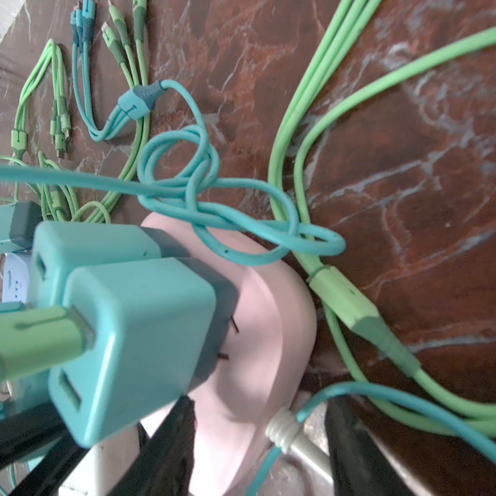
- How long is a straight line from the fingertips to the teal charger at pixel 155,308? Answer in millimeters. Leave out the unit.
= 50
